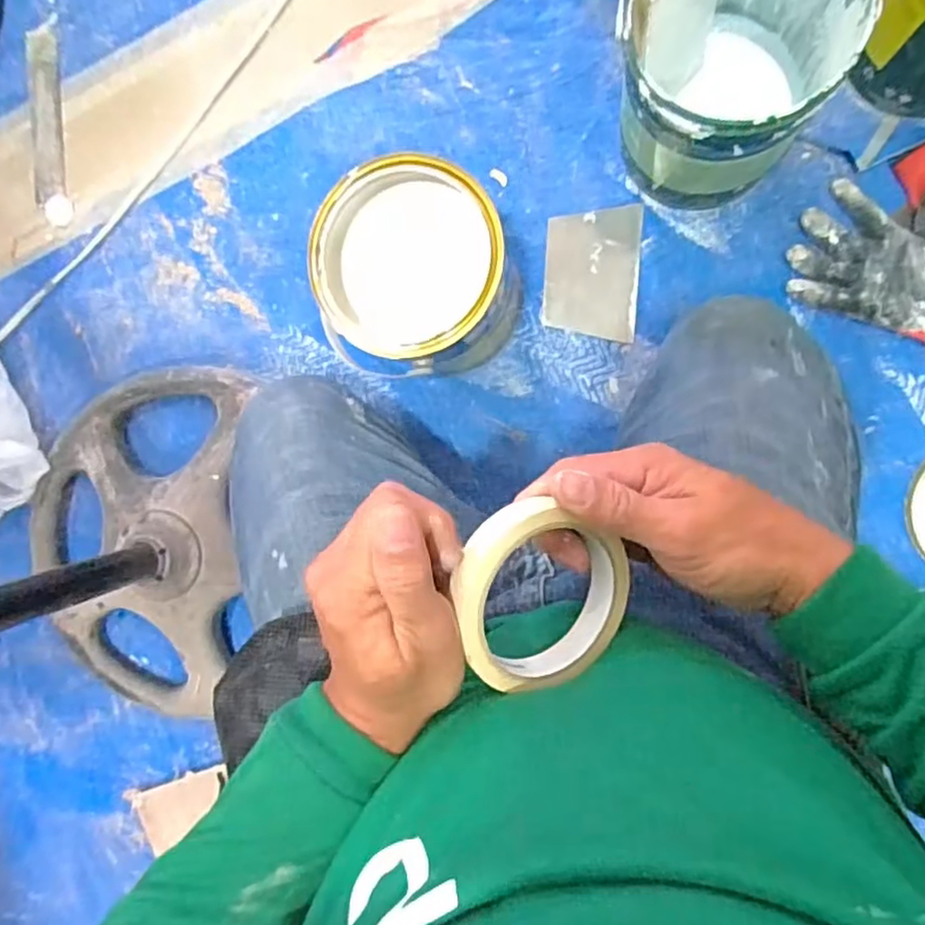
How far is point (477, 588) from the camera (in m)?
0.309
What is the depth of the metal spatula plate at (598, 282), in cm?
70.6
